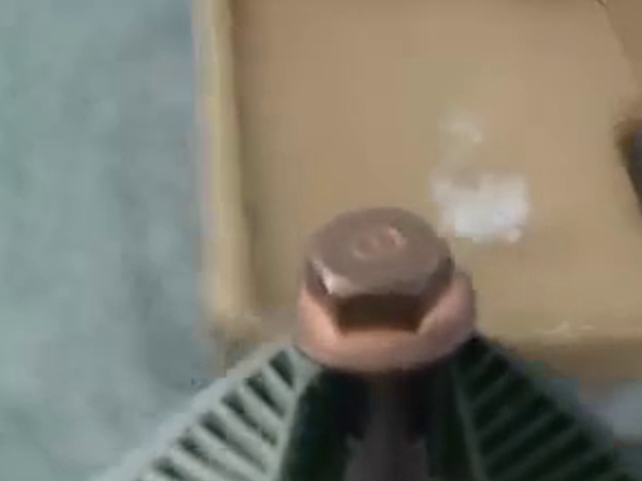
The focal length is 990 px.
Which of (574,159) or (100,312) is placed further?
(574,159)

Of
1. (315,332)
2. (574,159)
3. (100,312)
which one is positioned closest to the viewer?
(315,332)

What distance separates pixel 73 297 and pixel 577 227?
0.139 m

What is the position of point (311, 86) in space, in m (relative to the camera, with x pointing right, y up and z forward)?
(-0.003, 0.047, 0.307)

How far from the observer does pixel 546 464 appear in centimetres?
9.6

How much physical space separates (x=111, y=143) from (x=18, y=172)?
2.4cm

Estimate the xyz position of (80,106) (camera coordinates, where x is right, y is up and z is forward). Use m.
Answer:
(-0.066, 0.037, 0.287)

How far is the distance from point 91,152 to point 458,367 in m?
0.186

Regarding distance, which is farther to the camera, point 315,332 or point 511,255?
point 511,255

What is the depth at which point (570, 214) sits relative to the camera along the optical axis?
0.287 metres

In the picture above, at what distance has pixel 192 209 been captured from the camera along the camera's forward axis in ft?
0.885

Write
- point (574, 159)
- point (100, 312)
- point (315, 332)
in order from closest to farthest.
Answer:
point (315, 332)
point (100, 312)
point (574, 159)

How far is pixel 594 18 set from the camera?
0.334 meters

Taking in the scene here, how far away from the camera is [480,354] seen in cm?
11.4

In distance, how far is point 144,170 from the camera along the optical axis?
275 millimetres

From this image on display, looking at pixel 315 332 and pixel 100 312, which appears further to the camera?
pixel 100 312

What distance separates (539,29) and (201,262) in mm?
146

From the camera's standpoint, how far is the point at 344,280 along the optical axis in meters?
0.111

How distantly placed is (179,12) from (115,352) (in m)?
0.119

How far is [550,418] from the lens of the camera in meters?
0.101

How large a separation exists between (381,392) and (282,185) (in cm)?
17.5

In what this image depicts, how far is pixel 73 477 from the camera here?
0.229 m

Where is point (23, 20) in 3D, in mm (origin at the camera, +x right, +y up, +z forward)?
(-86, 64, 305)
